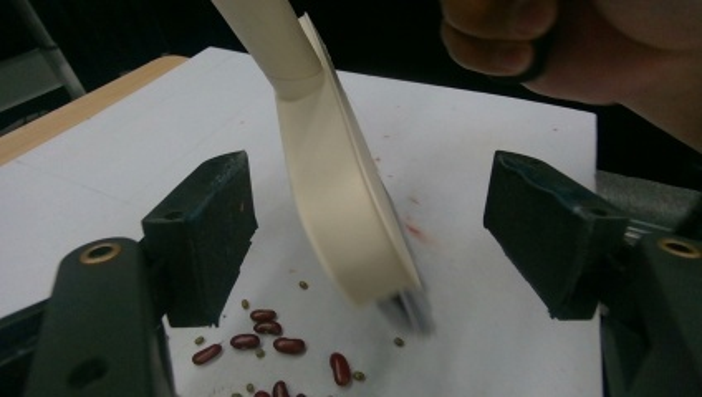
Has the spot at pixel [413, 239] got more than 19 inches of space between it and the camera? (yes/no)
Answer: No.
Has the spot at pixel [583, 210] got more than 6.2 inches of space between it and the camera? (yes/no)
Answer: No.
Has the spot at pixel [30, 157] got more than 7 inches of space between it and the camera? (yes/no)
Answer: Yes.
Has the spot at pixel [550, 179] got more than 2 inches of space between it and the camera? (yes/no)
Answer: Yes.
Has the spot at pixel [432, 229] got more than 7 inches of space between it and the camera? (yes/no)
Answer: Yes.
